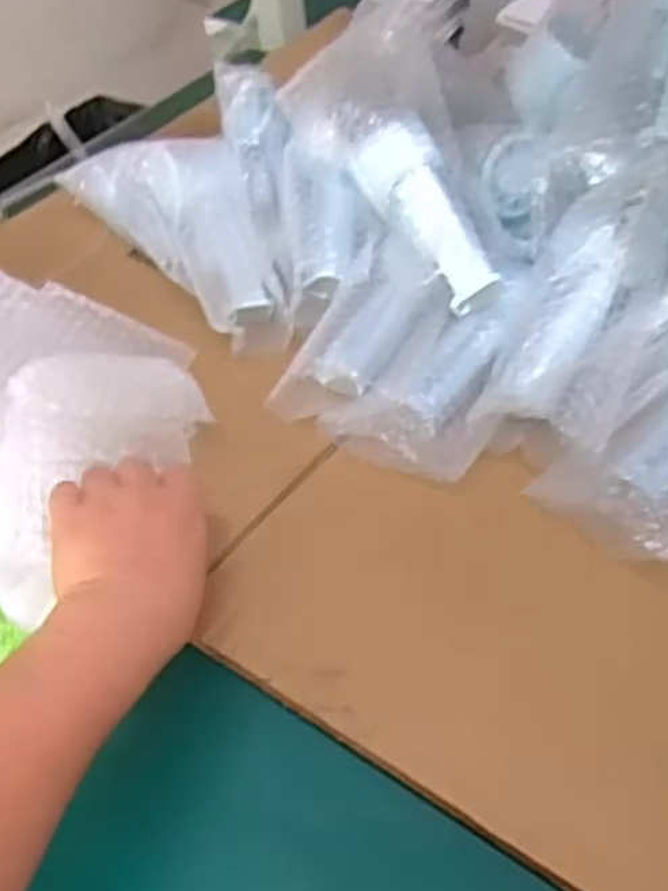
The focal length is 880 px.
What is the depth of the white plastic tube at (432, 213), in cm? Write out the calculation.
Opposite edges: (368, 121), (484, 296)
True span ≈ 14.2 cm
Span in the image = √((484 − 368)² + (296 − 121)²) = 210 px
Depth = focal length × true span / span in the image = 880 × 14.2 / 210 = 59.5 cm
